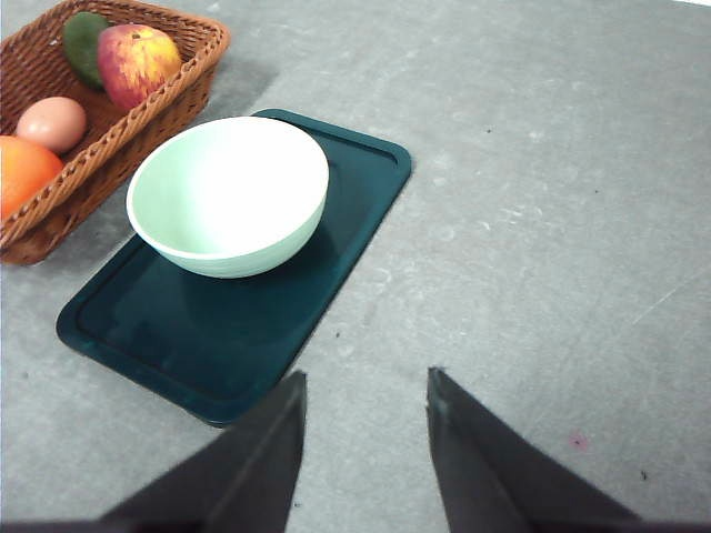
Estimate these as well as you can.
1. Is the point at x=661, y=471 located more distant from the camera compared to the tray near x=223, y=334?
no
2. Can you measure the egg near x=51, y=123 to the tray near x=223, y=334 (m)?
roughly 0.241 metres
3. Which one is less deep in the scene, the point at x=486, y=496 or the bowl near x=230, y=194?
The point at x=486, y=496 is closest.
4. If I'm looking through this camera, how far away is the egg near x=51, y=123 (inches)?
Approximately 16.3 inches.
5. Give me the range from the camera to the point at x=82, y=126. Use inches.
Somewhere near 17.2 inches.
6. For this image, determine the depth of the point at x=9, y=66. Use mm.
Estimated at 451 millimetres.
